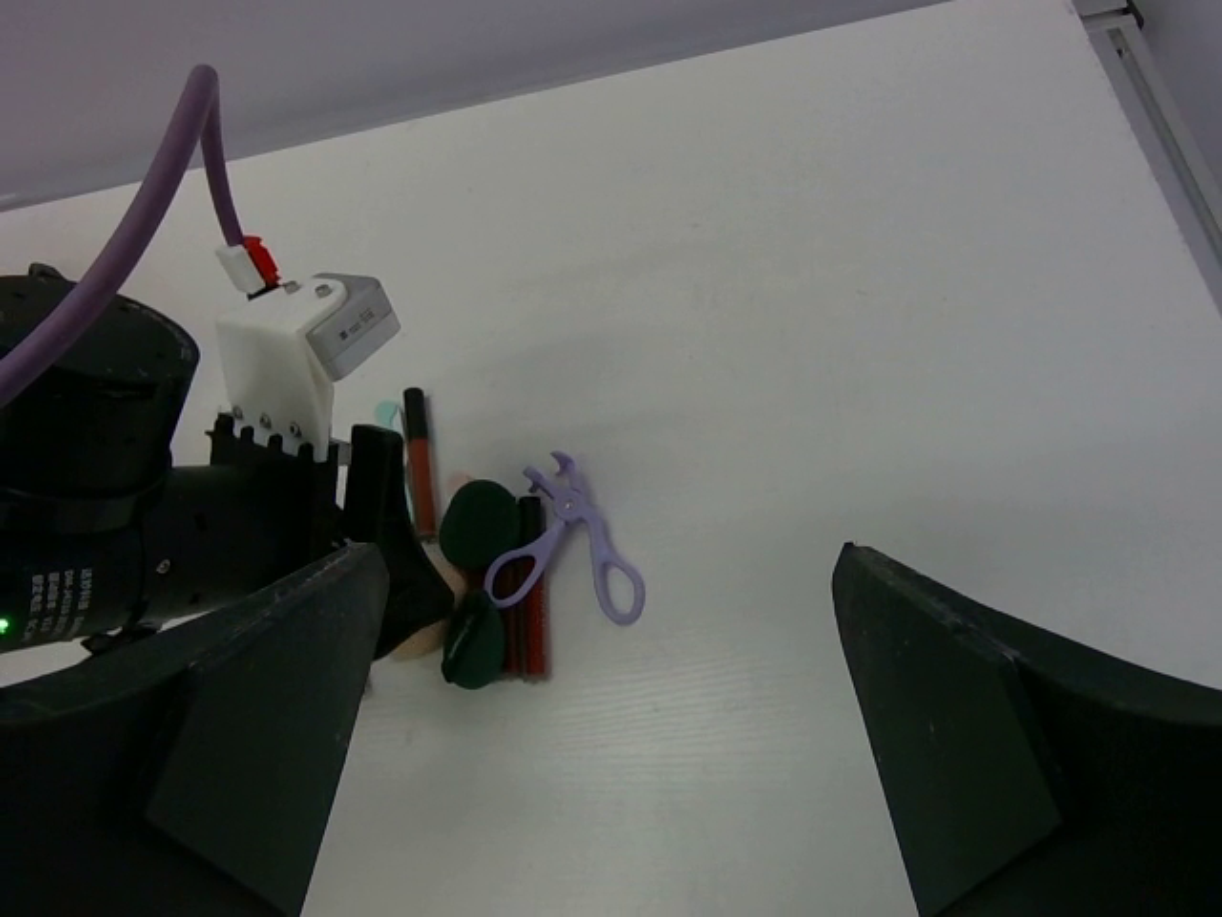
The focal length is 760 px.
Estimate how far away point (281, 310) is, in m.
0.28
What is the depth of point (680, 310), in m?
0.47
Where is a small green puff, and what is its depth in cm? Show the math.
Position in the image: (482, 524)
Edge pixels: (479, 480), (479, 568)
Span in pixels = 568 - 480 = 88 px
True span ≈ 5.1 cm
Depth = focal length × true span / span in pixels = 760 × 5.1 / 88 = 44.0 cm
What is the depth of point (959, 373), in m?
0.41
